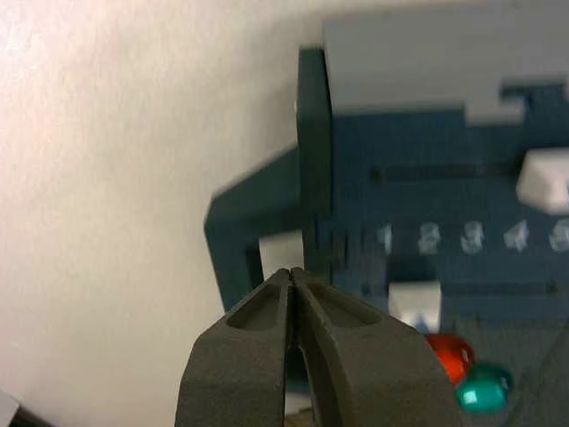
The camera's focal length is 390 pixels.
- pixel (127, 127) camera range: 21.6cm
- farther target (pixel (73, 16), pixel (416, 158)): pixel (73, 16)
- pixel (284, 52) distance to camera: 18.9cm
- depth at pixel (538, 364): 18.5cm
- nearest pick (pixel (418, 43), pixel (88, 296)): pixel (418, 43)
